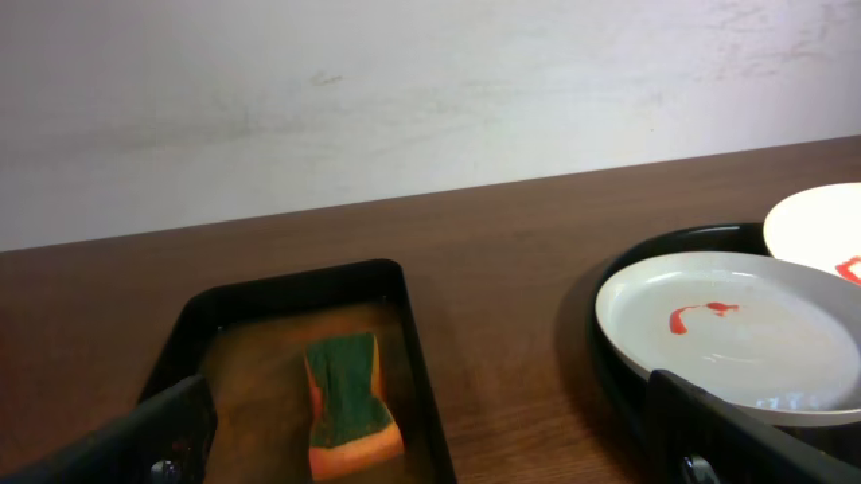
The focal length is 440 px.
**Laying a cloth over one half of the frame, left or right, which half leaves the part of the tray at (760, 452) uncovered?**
Left.

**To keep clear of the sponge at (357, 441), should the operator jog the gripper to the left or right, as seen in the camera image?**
Right.

